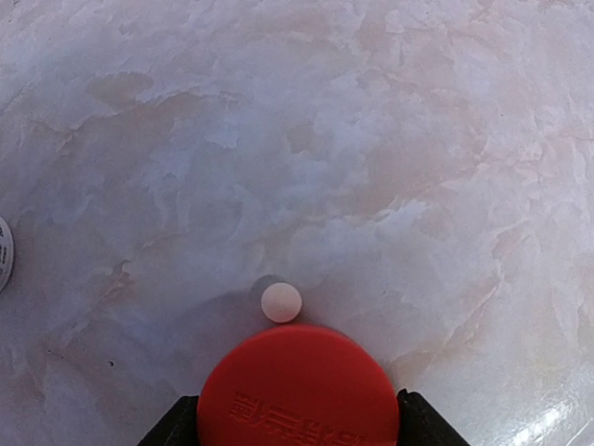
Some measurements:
Work out how far the spot at (475, 195) is from the camera's viewpoint. (Unit: cm) Answer in a sentence.

The estimated depth of the spot at (475, 195) from the camera is 11.1cm.

what is distance of the spot at (521, 324) to the camera
(Unit: cm) Answer in a sentence.

In camera coordinates, the spot at (521, 324) has a depth of 10.2cm.

Which is at a greater distance from the camera, the spot at (286, 402) or the spot at (504, 310)? Answer in a sentence.

Depth comparison of the spot at (286, 402) and the spot at (504, 310): the farther is the spot at (504, 310).

How far apart, point to point, are the spot at (521, 324) and the spot at (292, 423)? (Unit: cm) Answer in a sentence.

The straight-line distance between the spot at (521, 324) and the spot at (292, 423) is 7.9cm.

